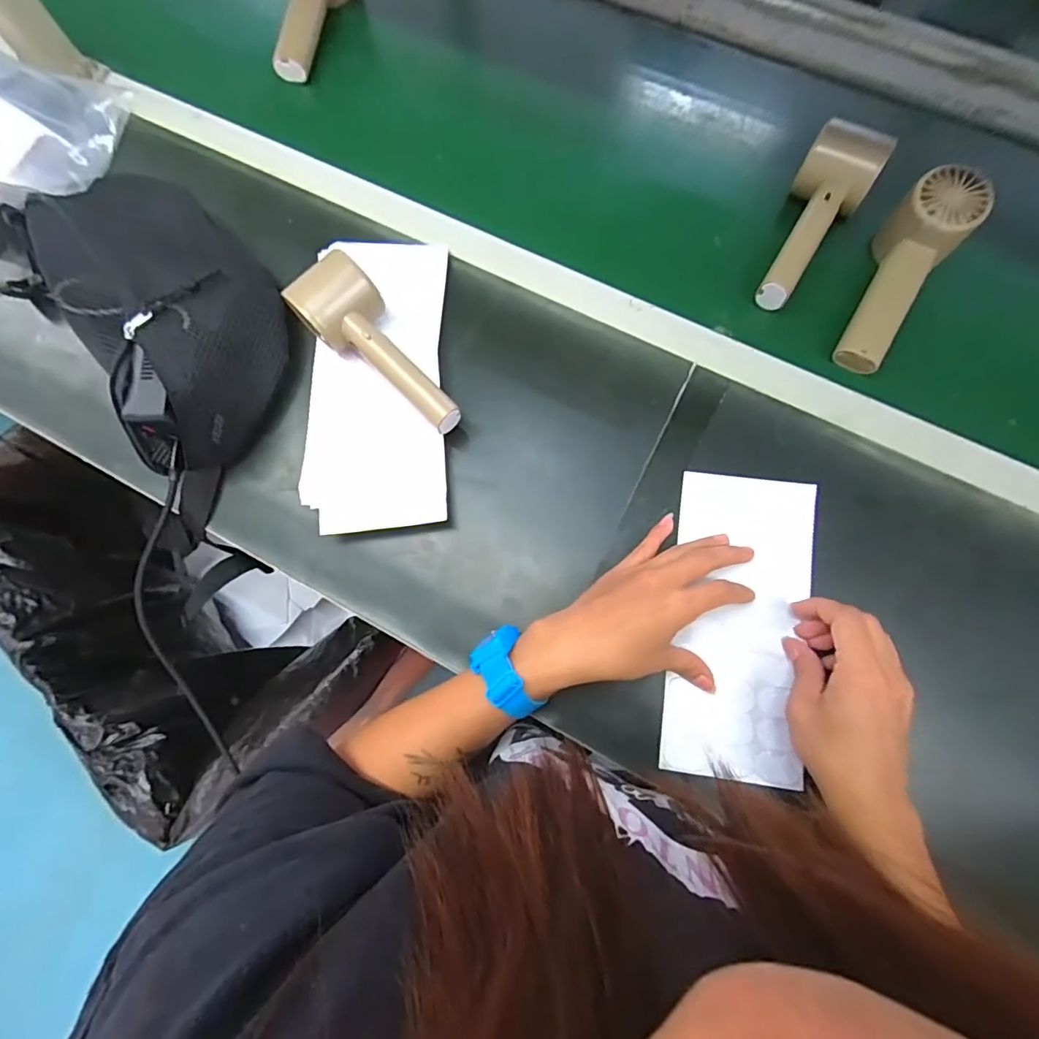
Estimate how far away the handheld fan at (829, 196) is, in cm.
42.7
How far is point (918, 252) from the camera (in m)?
0.392
